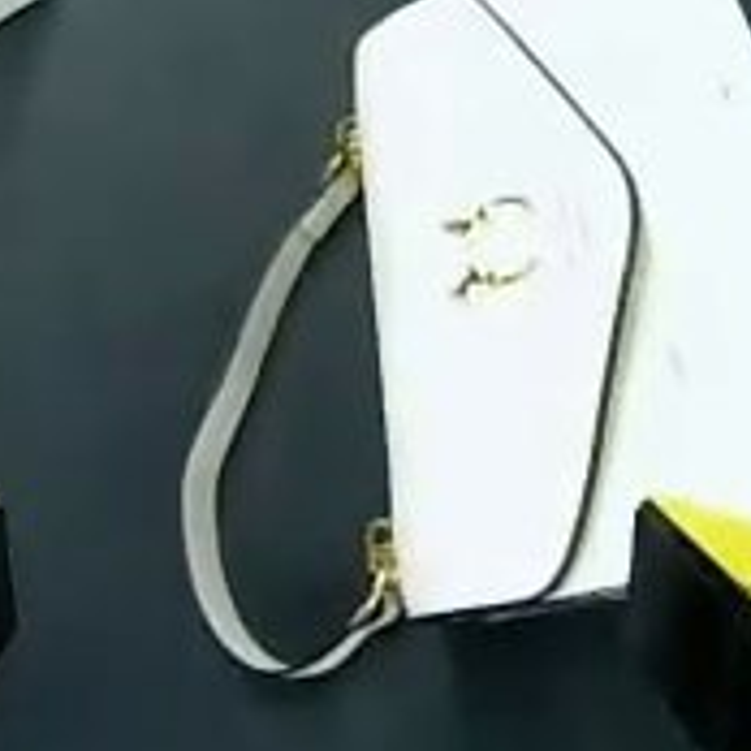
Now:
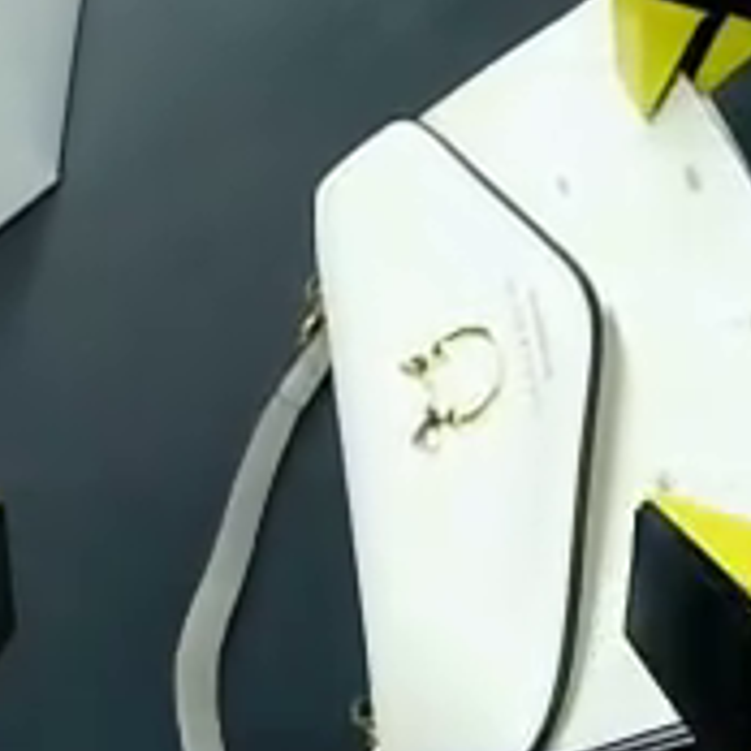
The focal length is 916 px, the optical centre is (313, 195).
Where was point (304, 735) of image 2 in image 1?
[308, 547]
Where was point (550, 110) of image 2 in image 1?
[602, 3]
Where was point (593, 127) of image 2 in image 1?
[641, 28]
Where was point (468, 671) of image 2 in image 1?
[487, 514]
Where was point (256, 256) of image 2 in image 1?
[274, 86]
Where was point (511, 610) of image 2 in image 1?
[536, 461]
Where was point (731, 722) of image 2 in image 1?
on the gripper
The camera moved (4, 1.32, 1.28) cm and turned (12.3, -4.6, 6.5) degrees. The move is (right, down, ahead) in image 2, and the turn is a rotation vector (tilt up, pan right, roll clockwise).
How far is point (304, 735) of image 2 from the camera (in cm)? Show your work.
Same point in image 1: (308, 547)
Lens distortion: too large to triangulate
Estimated depth ~ 26.0 cm
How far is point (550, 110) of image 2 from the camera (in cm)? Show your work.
Same point in image 1: (602, 3)
Lens distortion: too large to triangulate
Estimated depth ~ 25.9 cm
